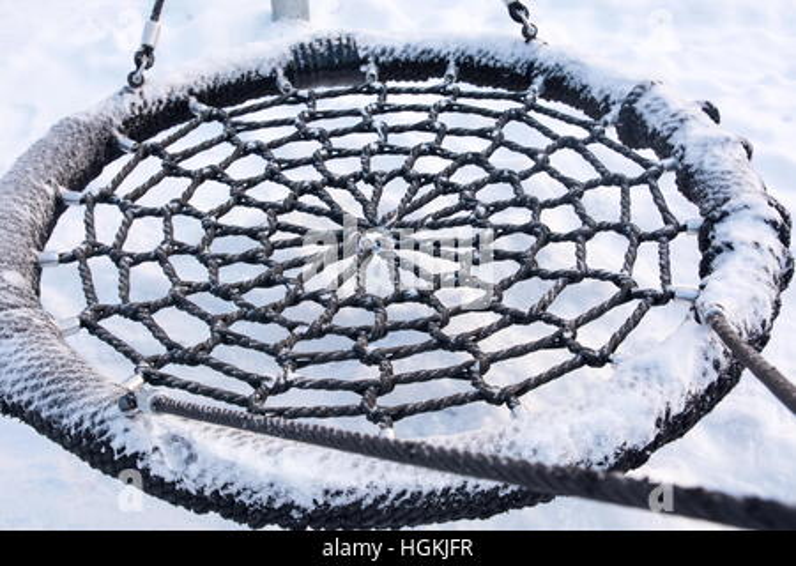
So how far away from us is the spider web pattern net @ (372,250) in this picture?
Roughly 185.7 centimeters from the viewpoint.
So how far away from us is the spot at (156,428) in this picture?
Roughly 146.1 centimeters from the viewpoint.
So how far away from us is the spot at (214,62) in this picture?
Roughly 210.2 centimeters from the viewpoint.
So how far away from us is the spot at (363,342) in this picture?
Roughly 168.3 centimeters from the viewpoint.
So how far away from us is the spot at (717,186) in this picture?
Roughly 174.1 centimeters from the viewpoint.
